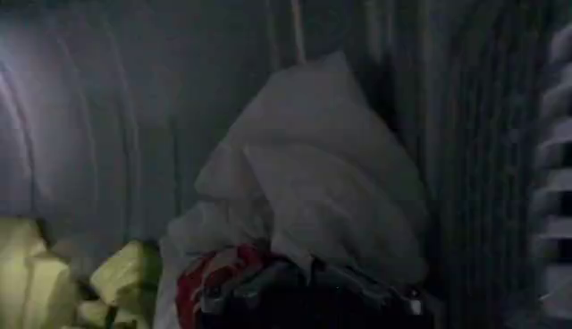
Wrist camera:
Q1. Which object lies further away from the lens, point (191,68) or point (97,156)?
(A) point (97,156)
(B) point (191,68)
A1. (A)

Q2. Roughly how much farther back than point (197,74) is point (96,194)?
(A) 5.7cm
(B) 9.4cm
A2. (A)

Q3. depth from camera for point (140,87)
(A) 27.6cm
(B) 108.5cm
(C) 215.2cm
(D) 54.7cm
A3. (A)

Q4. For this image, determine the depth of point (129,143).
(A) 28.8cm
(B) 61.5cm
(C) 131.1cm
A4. (A)

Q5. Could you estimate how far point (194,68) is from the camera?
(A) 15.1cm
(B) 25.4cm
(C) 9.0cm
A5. (B)

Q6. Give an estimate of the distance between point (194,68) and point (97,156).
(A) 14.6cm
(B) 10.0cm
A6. (A)

